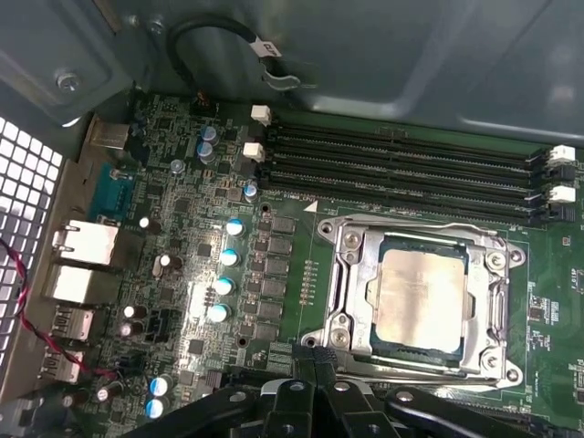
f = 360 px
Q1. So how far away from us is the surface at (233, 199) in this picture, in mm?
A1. 187 millimetres.

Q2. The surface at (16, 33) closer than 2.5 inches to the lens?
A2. No.

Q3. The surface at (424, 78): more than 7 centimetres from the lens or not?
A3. Yes.

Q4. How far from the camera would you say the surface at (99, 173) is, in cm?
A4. 17.8 centimetres.

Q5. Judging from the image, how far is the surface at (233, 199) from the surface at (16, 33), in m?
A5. 0.105 metres.

